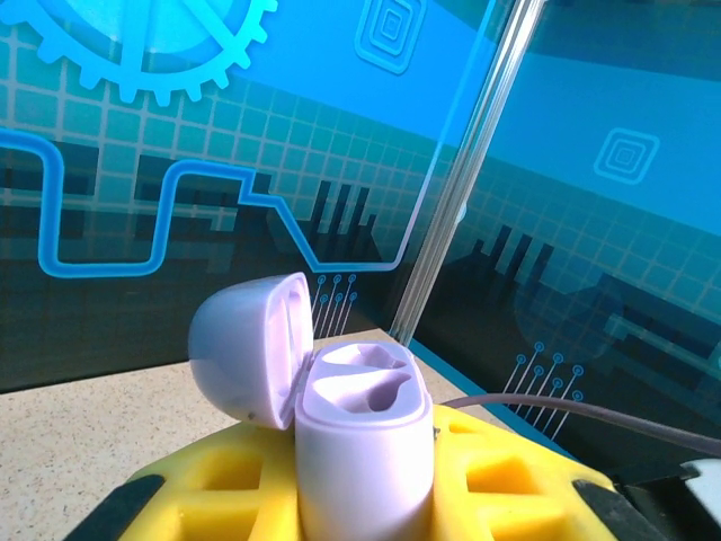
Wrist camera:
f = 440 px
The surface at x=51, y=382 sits 0.527m from the camera.
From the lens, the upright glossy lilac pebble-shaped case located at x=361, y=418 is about 0.057m away.
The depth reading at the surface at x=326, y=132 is 0.636m.
